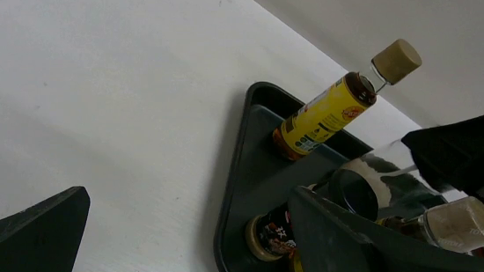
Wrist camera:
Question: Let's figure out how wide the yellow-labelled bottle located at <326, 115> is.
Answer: My estimate is 0.035 meters.

